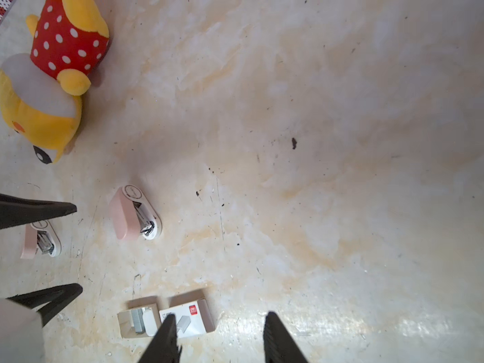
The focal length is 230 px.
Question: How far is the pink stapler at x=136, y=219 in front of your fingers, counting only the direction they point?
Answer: 15.2cm.

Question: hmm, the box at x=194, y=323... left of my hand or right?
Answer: Left, that's it.

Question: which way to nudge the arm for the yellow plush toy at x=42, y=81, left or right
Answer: It's left for the yellow plush toy at x=42, y=81.

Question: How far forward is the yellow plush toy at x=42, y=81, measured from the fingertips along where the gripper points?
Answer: 24.3cm more.

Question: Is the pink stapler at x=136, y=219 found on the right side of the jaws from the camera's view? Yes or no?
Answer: no

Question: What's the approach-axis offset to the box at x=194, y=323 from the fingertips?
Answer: About 9.0cm, forward only.

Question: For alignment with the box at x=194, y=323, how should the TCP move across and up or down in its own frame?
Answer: In the gripper's own frame, pointing the fingers straight at the box at x=194, y=323 calls for a shift of 2.2cm to the left and 11.8cm down.

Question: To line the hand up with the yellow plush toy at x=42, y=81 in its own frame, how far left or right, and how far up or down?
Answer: It's 20.7cm to the left and 8.3cm up in the gripper's frame.

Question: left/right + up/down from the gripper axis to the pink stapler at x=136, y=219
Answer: Aligning the claw with the pink stapler at x=136, y=219 in the end effector's frame takes 8.7cm to the left and 4.3cm down.

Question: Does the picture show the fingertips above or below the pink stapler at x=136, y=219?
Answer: The fingertips appear below the pink stapler at x=136, y=219 in the picture.

